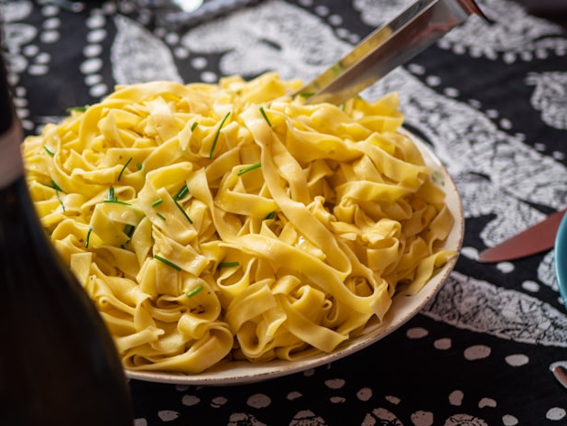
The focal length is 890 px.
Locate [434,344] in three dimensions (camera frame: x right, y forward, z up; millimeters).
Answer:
(125, 748, -109)

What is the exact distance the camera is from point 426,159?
820mm

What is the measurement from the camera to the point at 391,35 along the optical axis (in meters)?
0.75

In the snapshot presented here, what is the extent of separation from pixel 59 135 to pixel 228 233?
8.0 inches

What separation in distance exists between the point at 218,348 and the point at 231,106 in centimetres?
25

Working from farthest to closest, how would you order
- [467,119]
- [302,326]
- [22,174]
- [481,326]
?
1. [467,119]
2. [481,326]
3. [302,326]
4. [22,174]

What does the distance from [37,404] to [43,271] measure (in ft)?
0.24

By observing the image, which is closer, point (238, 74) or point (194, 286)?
point (194, 286)

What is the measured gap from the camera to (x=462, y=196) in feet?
3.03

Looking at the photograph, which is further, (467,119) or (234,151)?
(467,119)

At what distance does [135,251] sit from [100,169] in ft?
0.28

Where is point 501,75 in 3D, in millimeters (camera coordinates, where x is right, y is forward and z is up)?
(264, 1097, 167)

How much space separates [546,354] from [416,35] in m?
0.28

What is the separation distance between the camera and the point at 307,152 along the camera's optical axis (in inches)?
29.3

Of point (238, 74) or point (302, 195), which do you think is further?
point (238, 74)

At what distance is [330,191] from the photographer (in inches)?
29.7

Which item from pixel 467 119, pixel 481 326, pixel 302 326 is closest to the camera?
pixel 302 326

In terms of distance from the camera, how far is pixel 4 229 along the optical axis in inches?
16.9

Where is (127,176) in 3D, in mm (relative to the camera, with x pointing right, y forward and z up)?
(-127, 716, 30)

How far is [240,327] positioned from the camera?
0.65 m

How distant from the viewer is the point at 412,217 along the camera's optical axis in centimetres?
75

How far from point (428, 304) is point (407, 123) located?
0.34 m

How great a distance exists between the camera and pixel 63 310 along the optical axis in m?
0.47
